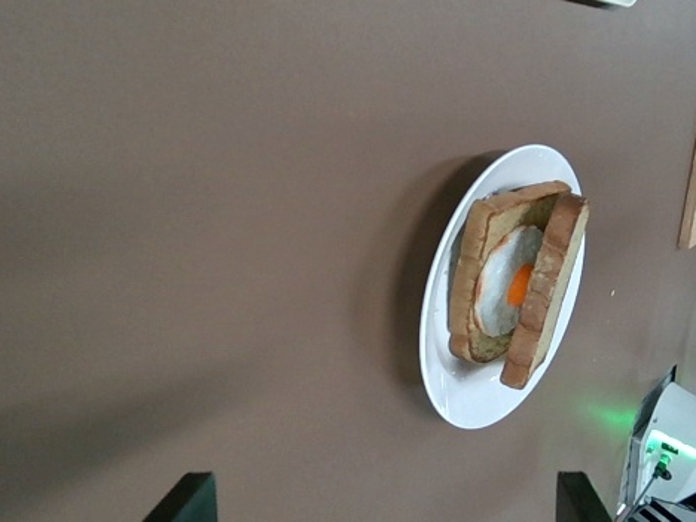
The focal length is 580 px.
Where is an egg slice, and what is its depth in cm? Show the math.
Pixel: (503, 278)
Edge pixels: (487, 334), (520, 226)
Apparent size = sqrt((520 - 487)^2 + (334 - 226)^2) = 113 px
Physical size ≈ 8.5 cm
Depth = focal length * physical size / apparent size = 580 * 8.5 / 113 = 43.6 cm
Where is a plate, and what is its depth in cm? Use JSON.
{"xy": [467, 393], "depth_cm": 44.5}
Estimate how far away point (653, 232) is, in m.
0.768
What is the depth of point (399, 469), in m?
0.434
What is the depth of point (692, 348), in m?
1.105
